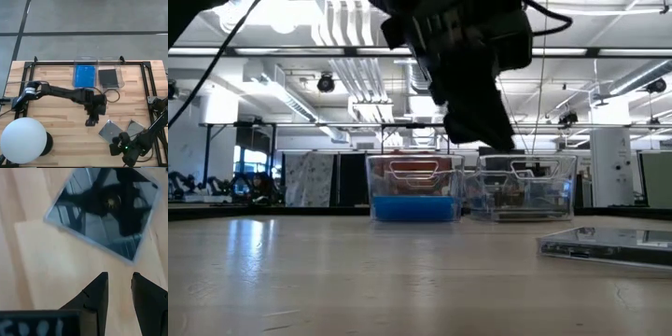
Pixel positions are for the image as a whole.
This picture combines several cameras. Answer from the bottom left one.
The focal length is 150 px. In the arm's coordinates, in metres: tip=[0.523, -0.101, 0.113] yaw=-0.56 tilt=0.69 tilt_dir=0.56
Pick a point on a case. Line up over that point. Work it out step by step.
Case: at (105, 210)
Where the gripper would land: (90, 286)
Gap right in the image: about 0.017 m
Gap up in the image: about 0.107 m
Image right, in the arm's axes = (cos(yaw), sin(yaw)) = (cos(-0.56), sin(-0.56)) = (0.847, -0.531)
Image up, in the arm's axes = (-sin(yaw), cos(yaw)) = (0.531, 0.847)
Move = gap right * image right + gap up * image up = 0.017 * (0.847, -0.531) + 0.107 * (0.531, 0.847) = (0.071, 0.082) m
New position = tip + move = (0.523, -0.101) + (0.071, 0.082) = (0.594, -0.019) m
Length of the move = sqrt(0.071^2 + 0.082^2) = 0.108 m
Lined up already (within 0.02 m)? 0.108 >= 0.02, so no
